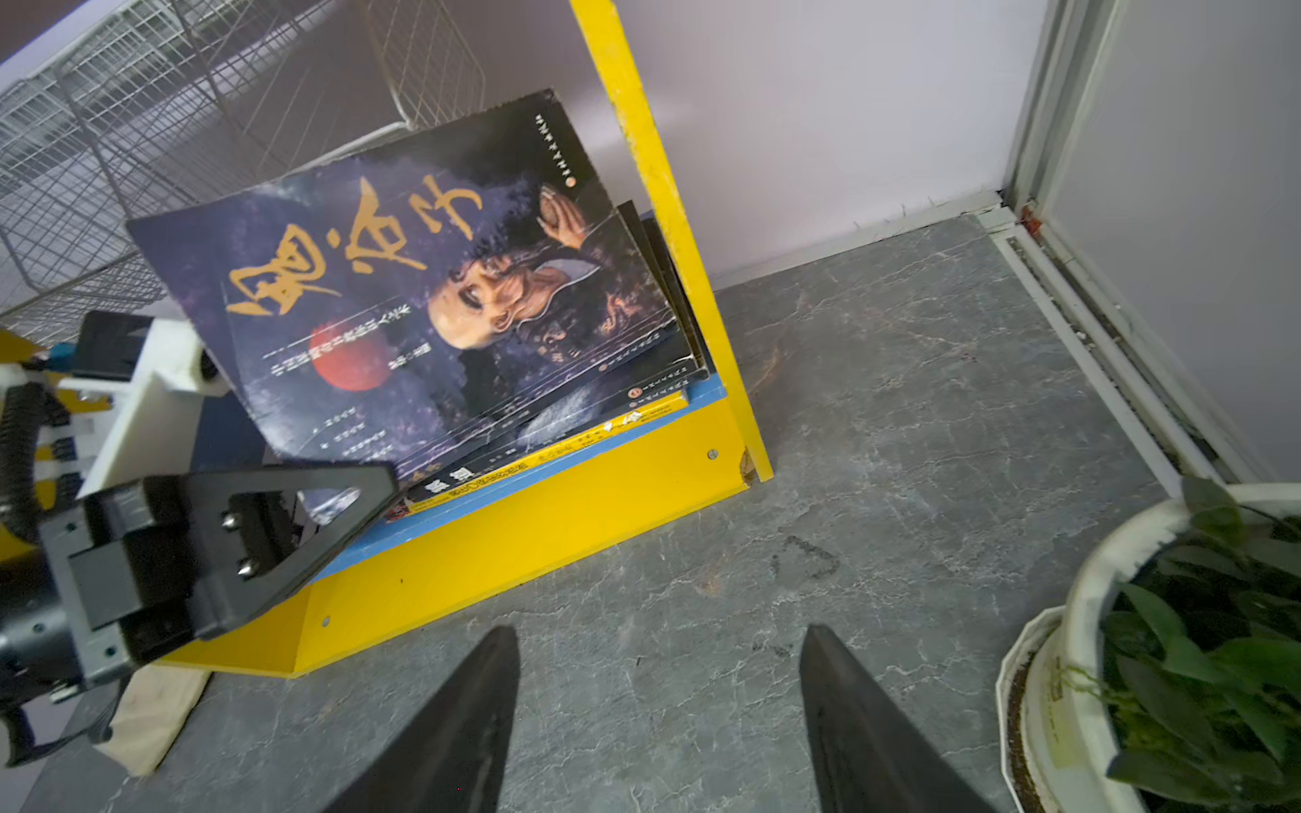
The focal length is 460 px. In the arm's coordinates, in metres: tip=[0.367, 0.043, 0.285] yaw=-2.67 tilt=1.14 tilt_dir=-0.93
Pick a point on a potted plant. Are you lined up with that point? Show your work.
Potted plant: pixel (1196, 654)
Where the gripper would land if lowered straight down: (797, 720)
Gap right in the picture ≈ 0.141 m
Gap up in the picture ≈ 0.006 m
Picture right, in the arm's axes = (cos(yaw), sin(yaw)) = (cos(-2.67), sin(-2.67)) = (-0.891, -0.454)
Picture up, in the arm's axes = (-sin(yaw), cos(yaw)) = (0.454, -0.891)
Move = gap right · picture right + gap up · picture up = 0.141 · (-0.891, -0.454) + 0.006 · (0.454, -0.891) = (-0.123, -0.069) m
Target = tip + move = (0.367, 0.043) + (-0.123, -0.069) = (0.244, -0.026) m
Distance to move = √((-0.123)² + (-0.069)²) = 0.141 m
Lined up (within 0.02 m)? 0.141 ≥ 0.02, so no
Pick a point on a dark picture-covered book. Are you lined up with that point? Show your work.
Dark picture-covered book: pixel (436, 282)
Where the gripper would land if lowered straight down: (797, 720)
Gap right in the picture ≈ -0.115 m
Gap up in the picture ≈ 0.160 m
Picture right, in the arm's axes = (cos(yaw), sin(yaw)) = (cos(-2.67), sin(-2.67)) = (-0.891, -0.454)
Picture up, in the arm's axes = (-sin(yaw), cos(yaw)) = (0.454, -0.891)
Move = gap right · picture right + gap up · picture up = -0.115 · (-0.891, -0.454) + 0.160 · (0.454, -0.891) = (0.175, -0.090) m
Target = tip + move = (0.367, 0.043) + (0.175, -0.090) = (0.542, -0.047) m
Distance to move = √(0.175² + (-0.090)²) = 0.197 m
Lined up (within 0.02 m)? 0.197 ≥ 0.02, so no
